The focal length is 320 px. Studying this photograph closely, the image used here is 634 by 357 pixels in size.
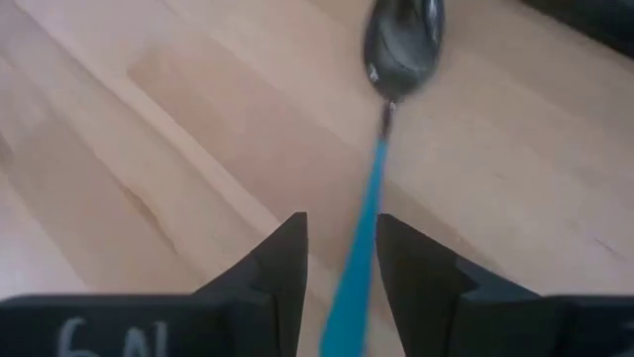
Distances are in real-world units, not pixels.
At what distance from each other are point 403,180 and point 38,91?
233mm

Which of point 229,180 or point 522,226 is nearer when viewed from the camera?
point 522,226

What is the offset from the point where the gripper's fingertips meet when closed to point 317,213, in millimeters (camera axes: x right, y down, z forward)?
(-9, -3, 37)

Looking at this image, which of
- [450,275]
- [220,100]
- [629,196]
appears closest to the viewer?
[450,275]

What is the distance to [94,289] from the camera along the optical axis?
16.6 centimetres

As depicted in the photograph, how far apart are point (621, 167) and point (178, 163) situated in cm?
19.6

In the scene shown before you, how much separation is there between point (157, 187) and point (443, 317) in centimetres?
15.5

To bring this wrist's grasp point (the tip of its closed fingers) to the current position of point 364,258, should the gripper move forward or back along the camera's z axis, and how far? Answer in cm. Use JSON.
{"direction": "forward", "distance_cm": 2.9}

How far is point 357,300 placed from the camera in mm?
135

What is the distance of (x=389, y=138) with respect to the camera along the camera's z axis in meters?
0.145

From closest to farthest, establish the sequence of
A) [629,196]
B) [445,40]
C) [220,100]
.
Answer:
[629,196] < [445,40] < [220,100]

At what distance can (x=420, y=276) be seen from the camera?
0.070 meters

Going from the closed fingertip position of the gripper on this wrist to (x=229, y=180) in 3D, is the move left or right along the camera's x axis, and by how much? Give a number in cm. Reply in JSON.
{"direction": "left", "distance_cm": 5.3}

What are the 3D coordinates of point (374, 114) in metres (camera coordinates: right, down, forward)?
(0.028, -0.030, 0.149)

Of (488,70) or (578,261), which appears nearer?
(578,261)

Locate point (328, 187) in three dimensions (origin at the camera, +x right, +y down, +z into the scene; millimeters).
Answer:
(6, 4, 147)

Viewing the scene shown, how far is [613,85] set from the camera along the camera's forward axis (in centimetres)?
12.8

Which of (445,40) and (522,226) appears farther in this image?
(445,40)

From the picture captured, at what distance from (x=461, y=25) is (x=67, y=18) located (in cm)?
24.4

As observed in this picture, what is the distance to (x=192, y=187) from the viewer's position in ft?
0.537

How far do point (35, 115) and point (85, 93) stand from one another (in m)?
0.039

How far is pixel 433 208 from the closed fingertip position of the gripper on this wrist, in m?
0.048

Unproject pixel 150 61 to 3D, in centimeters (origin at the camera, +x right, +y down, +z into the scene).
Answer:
(-9.7, -6.9, 18.7)

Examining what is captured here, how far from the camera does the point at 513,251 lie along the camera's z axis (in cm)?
12.6

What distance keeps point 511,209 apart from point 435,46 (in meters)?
0.076

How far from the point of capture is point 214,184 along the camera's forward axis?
0.161 meters

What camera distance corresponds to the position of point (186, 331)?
35 mm
